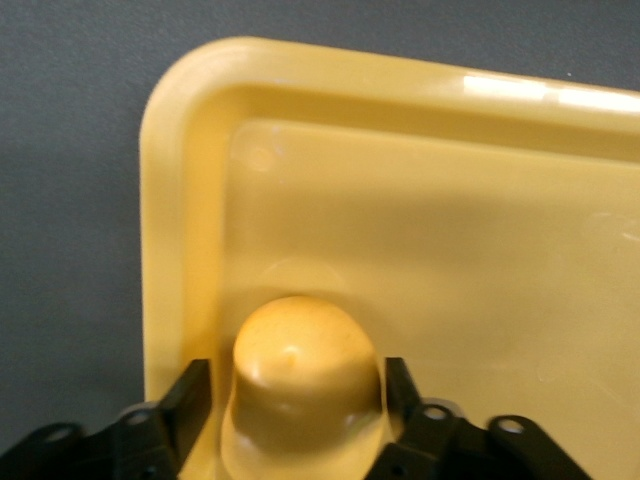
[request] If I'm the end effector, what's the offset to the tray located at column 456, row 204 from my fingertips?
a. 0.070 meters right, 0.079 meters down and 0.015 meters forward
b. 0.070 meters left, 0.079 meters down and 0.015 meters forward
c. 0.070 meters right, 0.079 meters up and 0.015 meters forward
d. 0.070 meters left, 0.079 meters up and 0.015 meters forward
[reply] c.
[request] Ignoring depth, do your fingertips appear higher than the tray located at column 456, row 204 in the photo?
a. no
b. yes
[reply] a.
